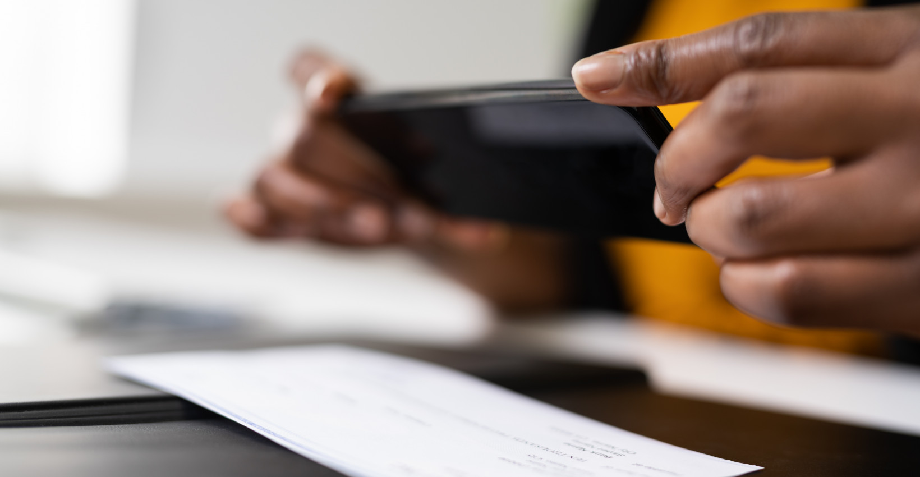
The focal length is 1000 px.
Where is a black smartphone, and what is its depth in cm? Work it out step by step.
Position in the image: (521, 155)
Edges: (341, 116), (653, 182)
Span in the image = sqrt((653 - 341)^2 + (182 - 116)^2) = 319 px
Physical span ≈ 12.5 cm
Distance from the camera = focal length * physical span / span in the image = 1000 * 12.5 / 319 = 39.2 cm
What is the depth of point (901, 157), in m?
0.260
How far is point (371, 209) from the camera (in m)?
0.578
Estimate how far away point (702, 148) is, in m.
0.263
